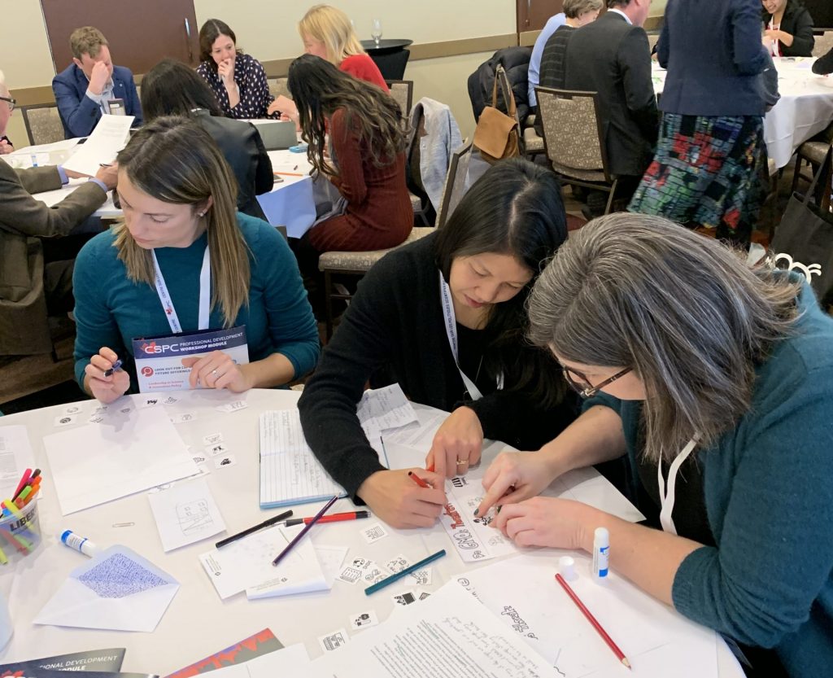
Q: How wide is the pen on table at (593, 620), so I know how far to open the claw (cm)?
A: 0.7 centimetres
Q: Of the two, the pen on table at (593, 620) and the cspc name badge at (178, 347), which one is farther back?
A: The cspc name badge
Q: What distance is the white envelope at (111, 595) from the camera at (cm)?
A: 128.5 centimetres
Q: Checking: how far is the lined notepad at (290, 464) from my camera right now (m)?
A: 1.481 metres
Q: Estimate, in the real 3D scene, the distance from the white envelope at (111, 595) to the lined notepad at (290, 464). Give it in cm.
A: 29.3 centimetres
